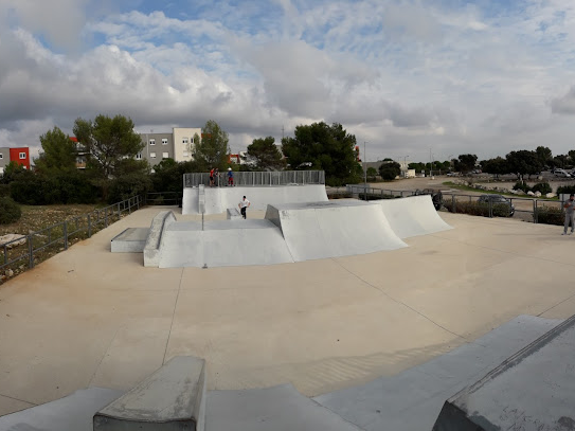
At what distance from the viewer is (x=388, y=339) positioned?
218 inches

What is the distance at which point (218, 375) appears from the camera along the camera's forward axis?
4.54 m

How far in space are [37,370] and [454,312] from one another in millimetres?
6216

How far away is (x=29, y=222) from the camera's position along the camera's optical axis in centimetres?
2018

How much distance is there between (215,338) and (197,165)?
3003 cm

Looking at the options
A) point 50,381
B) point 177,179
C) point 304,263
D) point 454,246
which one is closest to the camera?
point 50,381

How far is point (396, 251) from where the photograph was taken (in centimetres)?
1132

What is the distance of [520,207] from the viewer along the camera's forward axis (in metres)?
30.8

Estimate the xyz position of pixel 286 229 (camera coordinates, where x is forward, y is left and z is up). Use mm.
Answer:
(11058, 38, -400)

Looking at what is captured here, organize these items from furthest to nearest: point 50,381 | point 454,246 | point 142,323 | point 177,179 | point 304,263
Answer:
point 177,179 → point 454,246 → point 304,263 → point 142,323 → point 50,381

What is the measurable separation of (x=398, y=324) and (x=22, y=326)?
5897mm

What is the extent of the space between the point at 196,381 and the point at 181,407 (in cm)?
50

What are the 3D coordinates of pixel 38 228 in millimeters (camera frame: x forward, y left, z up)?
(18453, 12309, -628)

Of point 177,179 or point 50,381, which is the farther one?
point 177,179

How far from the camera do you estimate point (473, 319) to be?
6245 millimetres

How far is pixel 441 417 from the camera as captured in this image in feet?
6.81

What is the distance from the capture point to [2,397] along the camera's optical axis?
13.1ft

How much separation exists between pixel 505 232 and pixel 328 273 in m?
8.78

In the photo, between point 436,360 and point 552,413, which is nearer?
point 552,413

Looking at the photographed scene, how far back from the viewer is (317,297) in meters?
7.38

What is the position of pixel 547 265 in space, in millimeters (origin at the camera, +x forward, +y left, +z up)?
(9371, -6275, -1200)

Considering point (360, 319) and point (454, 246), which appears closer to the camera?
point (360, 319)

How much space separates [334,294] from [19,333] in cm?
529
